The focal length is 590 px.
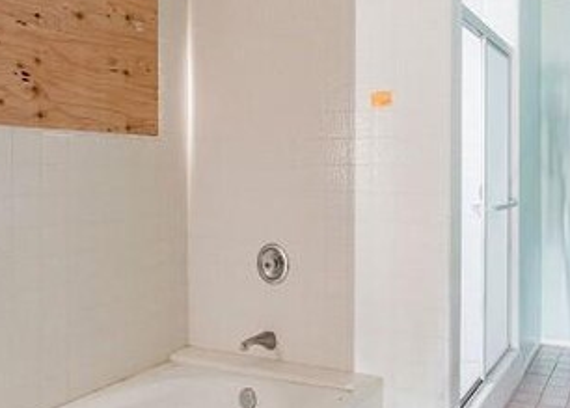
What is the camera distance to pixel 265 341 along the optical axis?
2.56 meters

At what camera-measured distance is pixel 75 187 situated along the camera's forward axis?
2.36m

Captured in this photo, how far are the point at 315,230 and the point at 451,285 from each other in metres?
0.62

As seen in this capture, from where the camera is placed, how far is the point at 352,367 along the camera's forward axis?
2.41m

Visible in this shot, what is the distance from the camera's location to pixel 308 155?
249 cm

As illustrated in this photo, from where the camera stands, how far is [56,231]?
2308mm

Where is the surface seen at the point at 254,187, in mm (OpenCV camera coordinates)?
(-117, -75, 2645)

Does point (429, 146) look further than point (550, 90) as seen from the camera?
No

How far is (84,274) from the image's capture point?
241 cm

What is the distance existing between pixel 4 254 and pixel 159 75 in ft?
3.16

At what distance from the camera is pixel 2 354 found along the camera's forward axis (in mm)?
2149

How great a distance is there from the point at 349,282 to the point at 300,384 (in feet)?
1.43

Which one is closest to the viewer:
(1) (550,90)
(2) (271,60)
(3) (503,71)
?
(2) (271,60)

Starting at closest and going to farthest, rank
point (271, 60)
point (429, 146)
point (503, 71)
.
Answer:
1. point (429, 146)
2. point (271, 60)
3. point (503, 71)

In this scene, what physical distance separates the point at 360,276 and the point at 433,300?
12.6 inches

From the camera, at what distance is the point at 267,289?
104 inches

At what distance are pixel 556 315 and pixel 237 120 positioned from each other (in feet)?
8.98

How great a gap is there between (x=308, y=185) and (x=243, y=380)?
828 mm

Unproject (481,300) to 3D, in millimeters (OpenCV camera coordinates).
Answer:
(1012, 499, 2899)

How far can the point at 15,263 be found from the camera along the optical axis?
7.16ft

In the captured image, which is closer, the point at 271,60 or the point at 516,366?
the point at 271,60

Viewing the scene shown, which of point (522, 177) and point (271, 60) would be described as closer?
point (271, 60)

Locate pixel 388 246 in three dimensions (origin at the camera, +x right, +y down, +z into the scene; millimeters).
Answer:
(417, 170, 2296)
